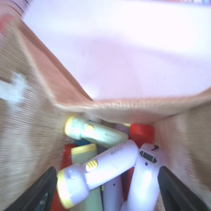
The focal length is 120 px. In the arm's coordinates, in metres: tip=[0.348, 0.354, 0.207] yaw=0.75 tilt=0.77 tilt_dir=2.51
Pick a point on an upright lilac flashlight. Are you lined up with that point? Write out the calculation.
Upright lilac flashlight: pixel (145, 176)
Going straight down, the gripper lands at: (119, 160)
Error right in the picture ≈ 0.034 m
Error up in the picture ≈ -0.015 m
Picture right, in the arm's axes = (cos(yaw), sin(yaw)) = (cos(0.75), sin(0.75)) = (0.732, 0.682)
Picture up, in the arm's axes = (-sin(yaw), cos(yaw)) = (-0.682, 0.732)
Move = error right × picture right + error up × picture up = 0.034 × (0.732, 0.682) + (-0.015) × (-0.682, 0.732) = (0.035, 0.012) m
Target = tip + move = (0.348, 0.354) + (0.035, 0.012) = (0.383, 0.366) m
Length of the move = √(0.035² + 0.012²) = 0.037 m
Lined up (within 0.02 m)? 0.037 ≥ 0.02, so no
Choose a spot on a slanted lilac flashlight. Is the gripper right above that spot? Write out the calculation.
Slanted lilac flashlight: pixel (108, 165)
Going straight down, the gripper lands at: (119, 160)
Error right in the picture ≈ -0.015 m
Error up in the picture ≈ -0.006 m
Picture right, in the arm's axes = (cos(yaw), sin(yaw)) = (cos(0.75), sin(0.75)) = (0.732, 0.682)
Picture up, in the arm's axes = (-sin(yaw), cos(yaw)) = (-0.682, 0.732)
Move = error right × picture right + error up × picture up = -0.015 × (0.732, 0.682) + (-0.006) × (-0.682, 0.732) = (-0.007, -0.015) m
Target = tip + move = (0.348, 0.354) + (-0.007, -0.015) = (0.341, 0.339) m
Length of the move = √((-0.007)² + (-0.015)²) = 0.017 m
Lined up (within 0.02 m)? 0.017 < 0.02, so yes
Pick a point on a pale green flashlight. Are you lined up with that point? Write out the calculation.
Pale green flashlight: pixel (99, 134)
Going straight down, the gripper lands at: (119, 160)
Error right in the picture ≈ -0.039 m
Error up in the picture ≈ 0.038 m
Picture right, in the arm's axes = (cos(yaw), sin(yaw)) = (cos(0.75), sin(0.75)) = (0.732, 0.682)
Picture up, in the arm's axes = (-sin(yaw), cos(yaw)) = (-0.682, 0.732)
Move = error right × picture right + error up × picture up = -0.039 × (0.732, 0.682) + 0.038 × (-0.682, 0.732) = (-0.054, 0.001) m
Target = tip + move = (0.348, 0.354) + (-0.054, 0.001) = (0.294, 0.355) m
Length of the move = √((-0.054)² + 0.001²) = 0.054 m
Lined up (within 0.02 m)? 0.054 ≥ 0.02, so no
